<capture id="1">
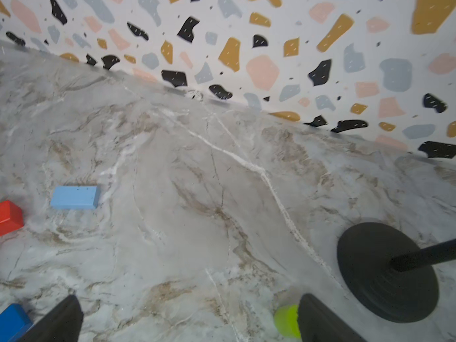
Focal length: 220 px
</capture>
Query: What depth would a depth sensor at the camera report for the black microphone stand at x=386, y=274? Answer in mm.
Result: approximately 309 millimeters
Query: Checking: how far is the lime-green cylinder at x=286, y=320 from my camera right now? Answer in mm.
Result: approximately 246 millimeters
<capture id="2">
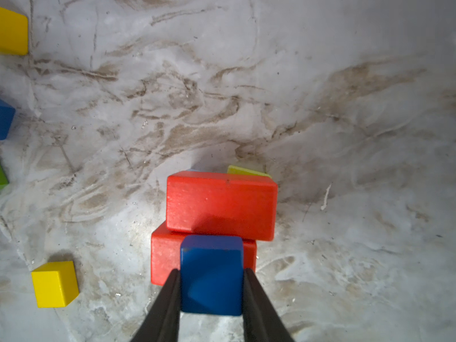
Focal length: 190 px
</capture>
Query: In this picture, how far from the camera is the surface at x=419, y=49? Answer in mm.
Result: approximately 131 millimeters
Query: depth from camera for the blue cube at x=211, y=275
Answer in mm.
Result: approximately 86 millimeters
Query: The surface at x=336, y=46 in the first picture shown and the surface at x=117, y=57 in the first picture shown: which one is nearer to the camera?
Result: the surface at x=336, y=46 in the first picture shown
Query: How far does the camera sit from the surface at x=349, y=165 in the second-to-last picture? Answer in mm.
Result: approximately 415 millimeters
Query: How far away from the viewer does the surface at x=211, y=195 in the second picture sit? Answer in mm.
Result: approximately 102 millimeters
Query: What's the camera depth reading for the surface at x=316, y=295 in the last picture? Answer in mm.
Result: approximately 150 millimeters
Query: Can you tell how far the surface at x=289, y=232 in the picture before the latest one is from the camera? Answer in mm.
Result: approximately 334 millimeters
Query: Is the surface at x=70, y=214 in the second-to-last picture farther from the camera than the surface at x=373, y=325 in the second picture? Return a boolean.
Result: true
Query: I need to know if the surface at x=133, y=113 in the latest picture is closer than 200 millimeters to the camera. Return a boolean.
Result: true
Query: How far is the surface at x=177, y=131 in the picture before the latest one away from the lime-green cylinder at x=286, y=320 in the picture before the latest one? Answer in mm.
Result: approximately 303 millimeters
